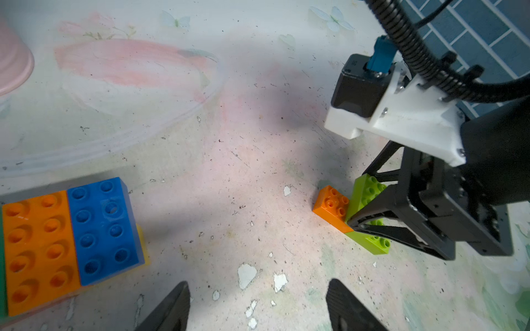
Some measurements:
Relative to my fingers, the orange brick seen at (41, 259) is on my left.
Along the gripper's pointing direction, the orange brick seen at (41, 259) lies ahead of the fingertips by 0.02 metres.
